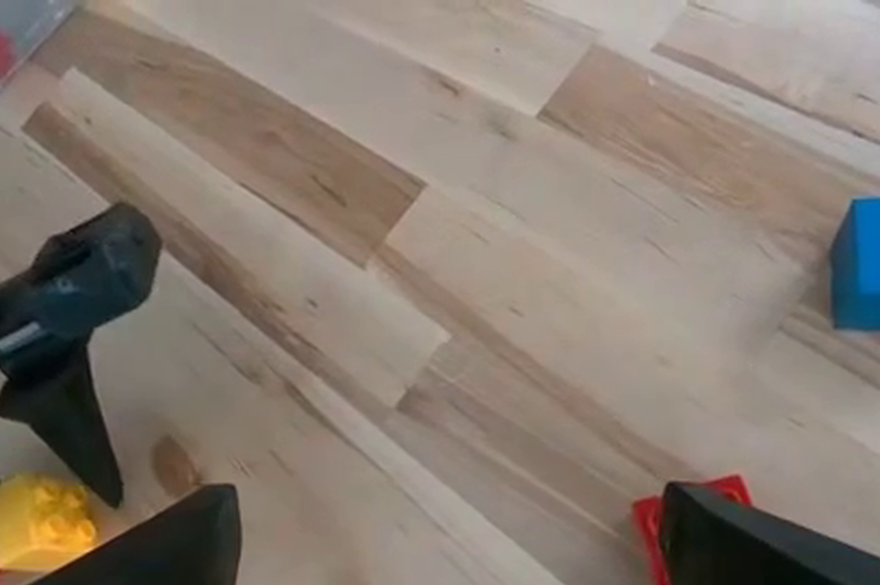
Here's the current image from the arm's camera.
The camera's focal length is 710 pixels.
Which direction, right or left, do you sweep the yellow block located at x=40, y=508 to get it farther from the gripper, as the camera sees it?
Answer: left
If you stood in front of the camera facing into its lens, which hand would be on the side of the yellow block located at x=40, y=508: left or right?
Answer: right
